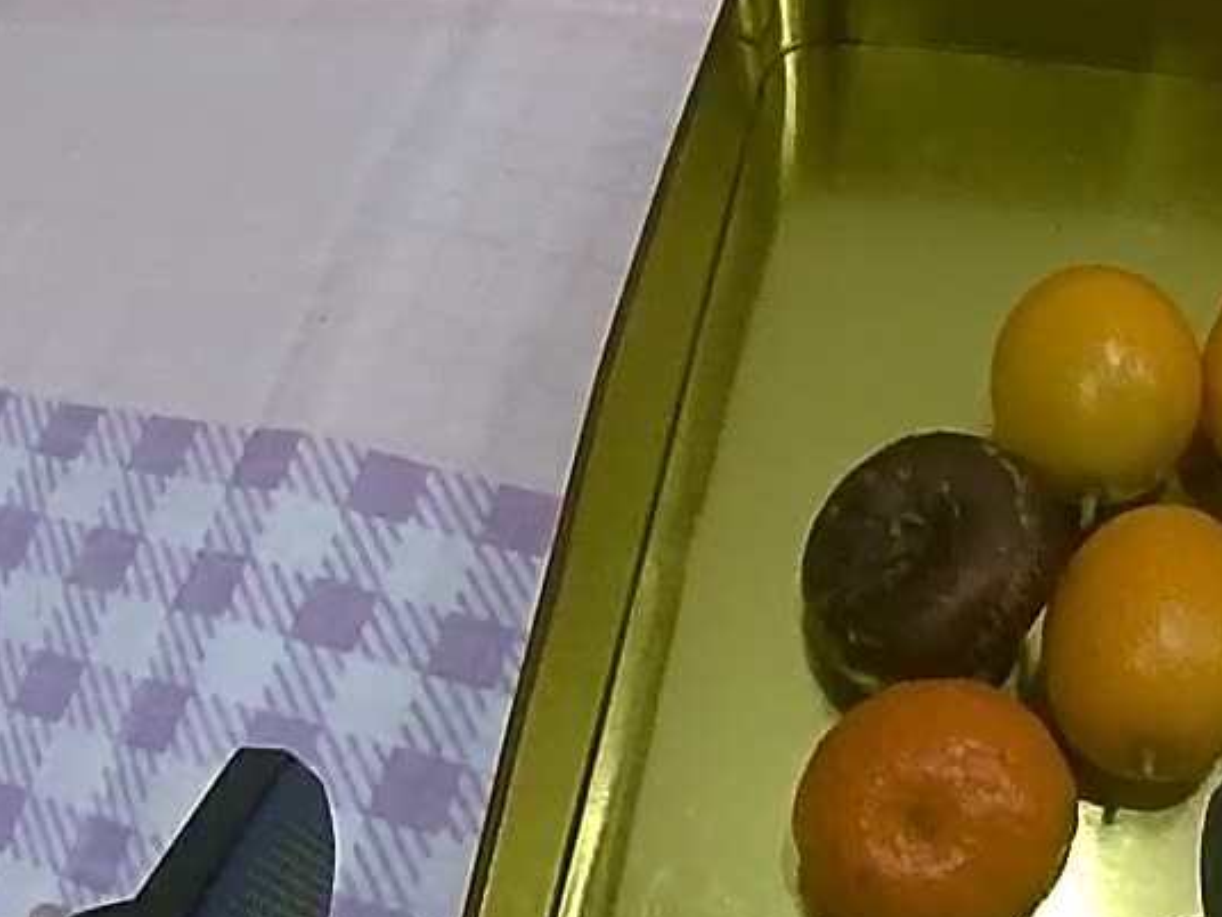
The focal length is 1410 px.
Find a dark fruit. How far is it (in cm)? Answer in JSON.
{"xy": [938, 544], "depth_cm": 20.5}
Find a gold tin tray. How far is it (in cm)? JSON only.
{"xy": [951, 90], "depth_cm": 29.8}
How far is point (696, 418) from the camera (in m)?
0.25
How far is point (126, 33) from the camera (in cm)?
33.6
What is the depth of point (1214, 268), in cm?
26.7
